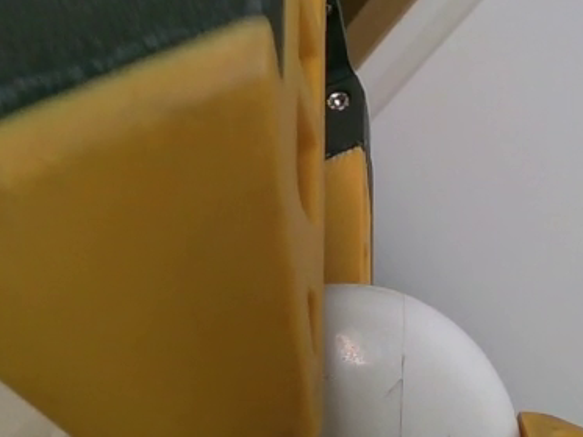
In this image, the depth of the spot at <488, 405> is roughly 8 cm.
Of the spot at <275, 280> and the spot at <339, 287>, the lower depth value goes to the spot at <275, 280>.
Of the spot at <153, 189> and the spot at <402, 172>, the camera is closer to the spot at <153, 189>.
The estimated depth of the spot at <388, 158> from the camera is 75 cm.
Looking through the camera, the spot at <2, 174> is about 4 cm away.
As the crow flies, the spot at <153, 189> to the spot at <488, 405> is 6 cm.
